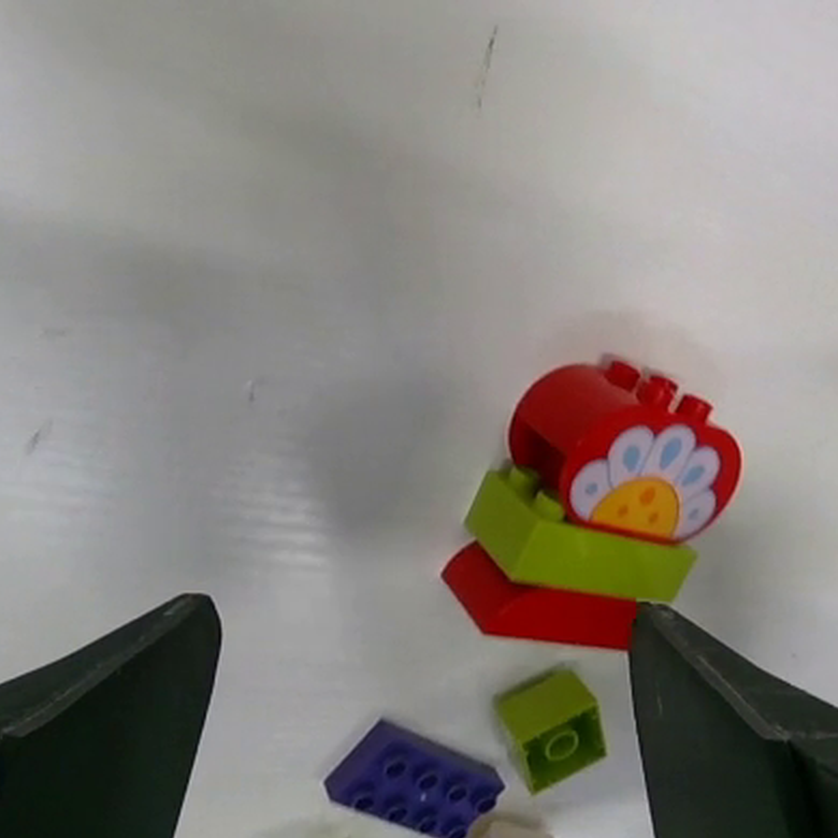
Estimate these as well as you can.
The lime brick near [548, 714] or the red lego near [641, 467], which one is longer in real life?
the red lego

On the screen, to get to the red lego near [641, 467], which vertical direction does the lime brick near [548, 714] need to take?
up

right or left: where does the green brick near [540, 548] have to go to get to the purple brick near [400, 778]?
left

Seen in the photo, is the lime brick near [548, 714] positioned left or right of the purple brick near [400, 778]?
right

